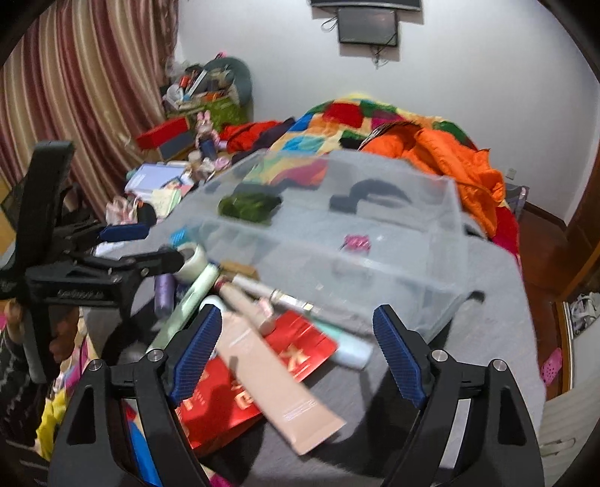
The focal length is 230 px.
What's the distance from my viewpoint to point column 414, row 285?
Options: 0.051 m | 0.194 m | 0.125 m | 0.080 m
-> 0.125 m
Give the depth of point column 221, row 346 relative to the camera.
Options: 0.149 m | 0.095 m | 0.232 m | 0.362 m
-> 0.149 m
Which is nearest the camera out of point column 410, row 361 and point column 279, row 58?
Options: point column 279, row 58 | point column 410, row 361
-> point column 410, row 361
